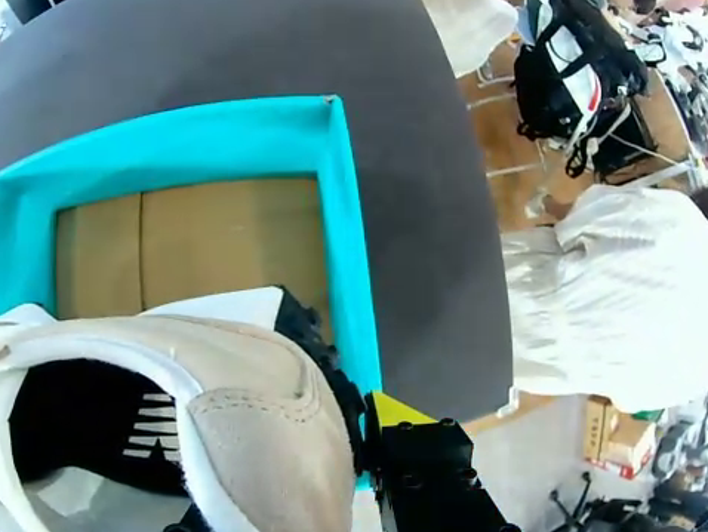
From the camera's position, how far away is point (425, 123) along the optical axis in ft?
1.299

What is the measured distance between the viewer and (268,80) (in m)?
0.358

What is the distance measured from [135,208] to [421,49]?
482mm

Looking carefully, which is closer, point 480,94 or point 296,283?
point 296,283

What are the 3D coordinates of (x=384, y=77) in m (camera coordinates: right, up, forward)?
(0.046, 0.272, 0.394)

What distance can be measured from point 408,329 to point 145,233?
1.063 ft

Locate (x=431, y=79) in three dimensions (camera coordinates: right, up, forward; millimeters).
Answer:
(122, 288, 412)

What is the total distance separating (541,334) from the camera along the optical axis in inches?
21.44

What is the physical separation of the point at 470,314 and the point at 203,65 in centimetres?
50.0

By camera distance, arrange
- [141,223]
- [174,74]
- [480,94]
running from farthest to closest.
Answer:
[480,94]
[174,74]
[141,223]

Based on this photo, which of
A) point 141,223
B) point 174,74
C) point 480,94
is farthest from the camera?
point 480,94

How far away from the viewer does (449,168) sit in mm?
394

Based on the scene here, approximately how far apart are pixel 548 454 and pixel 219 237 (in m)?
1.852

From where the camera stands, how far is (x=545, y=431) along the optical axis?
124.2 centimetres

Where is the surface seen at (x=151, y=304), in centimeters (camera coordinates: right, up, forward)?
(-22.2, -4.2, 29.2)

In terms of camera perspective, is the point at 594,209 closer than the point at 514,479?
Yes

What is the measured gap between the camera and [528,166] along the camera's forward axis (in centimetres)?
124.6

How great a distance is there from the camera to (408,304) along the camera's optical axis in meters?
0.359

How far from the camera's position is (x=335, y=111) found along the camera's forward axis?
8.54 inches

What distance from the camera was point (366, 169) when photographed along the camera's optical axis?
0.368 m

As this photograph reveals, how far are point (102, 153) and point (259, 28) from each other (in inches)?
12.67

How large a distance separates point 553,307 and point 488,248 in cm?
25.3

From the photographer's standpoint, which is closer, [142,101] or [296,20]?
[142,101]
